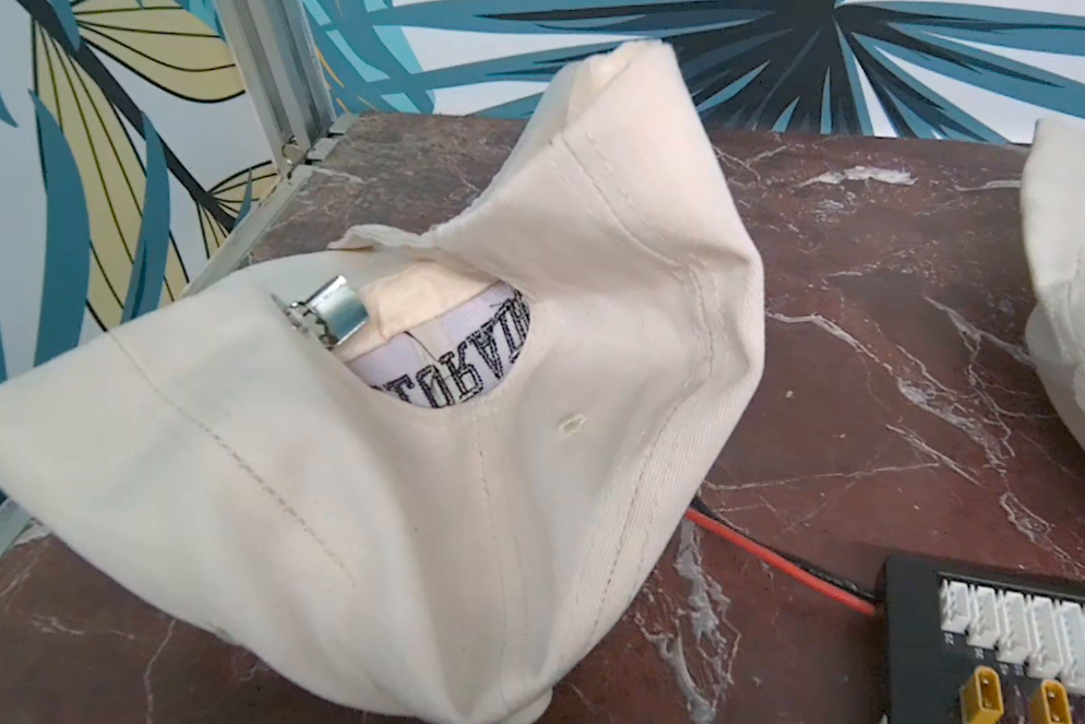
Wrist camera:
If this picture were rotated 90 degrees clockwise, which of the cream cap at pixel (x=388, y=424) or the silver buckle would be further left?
The cream cap.
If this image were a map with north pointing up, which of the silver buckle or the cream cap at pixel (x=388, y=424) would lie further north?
The silver buckle.
